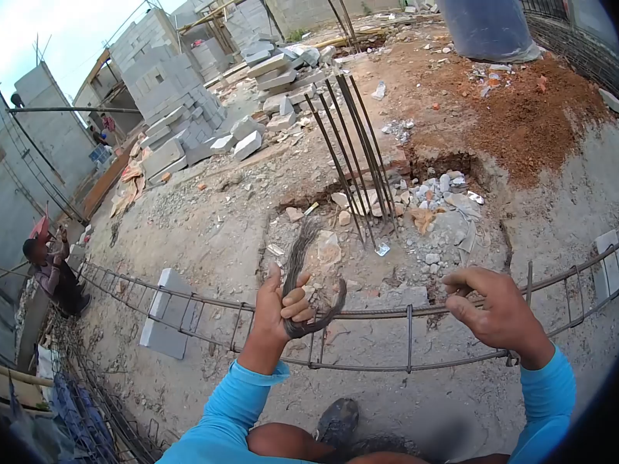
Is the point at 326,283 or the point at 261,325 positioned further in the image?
the point at 326,283

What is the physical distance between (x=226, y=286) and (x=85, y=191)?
5.484 m

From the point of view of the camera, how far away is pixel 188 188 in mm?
1644

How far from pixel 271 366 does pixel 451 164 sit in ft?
3.339

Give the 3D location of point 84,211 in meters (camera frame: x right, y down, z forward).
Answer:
(-3.163, -0.133, 2.214)

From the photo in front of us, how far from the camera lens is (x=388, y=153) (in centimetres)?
107.3

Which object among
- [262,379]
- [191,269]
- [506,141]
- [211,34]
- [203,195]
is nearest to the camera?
[262,379]

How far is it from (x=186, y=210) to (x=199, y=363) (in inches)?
41.26

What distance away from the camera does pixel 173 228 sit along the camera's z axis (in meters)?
1.411

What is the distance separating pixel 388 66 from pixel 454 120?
1.127 m

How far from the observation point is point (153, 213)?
5.386 feet

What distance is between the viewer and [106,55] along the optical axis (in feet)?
10.675

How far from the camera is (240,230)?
3.751 ft

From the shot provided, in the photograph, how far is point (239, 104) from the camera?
2641 mm

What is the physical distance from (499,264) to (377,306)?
1.580 ft

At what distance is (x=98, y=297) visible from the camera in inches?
53.37

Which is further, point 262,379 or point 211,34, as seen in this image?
point 211,34

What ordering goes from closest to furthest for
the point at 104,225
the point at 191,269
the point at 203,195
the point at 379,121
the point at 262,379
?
the point at 262,379, the point at 191,269, the point at 379,121, the point at 203,195, the point at 104,225

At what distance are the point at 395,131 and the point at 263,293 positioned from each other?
3.664ft

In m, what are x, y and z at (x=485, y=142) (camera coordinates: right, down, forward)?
(0.759, -0.334, 0.752)

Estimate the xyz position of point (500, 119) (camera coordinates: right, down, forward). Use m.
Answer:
(0.921, -0.468, 0.745)

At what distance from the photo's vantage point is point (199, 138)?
211.2 centimetres

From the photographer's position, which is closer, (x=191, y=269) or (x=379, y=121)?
(x=191, y=269)
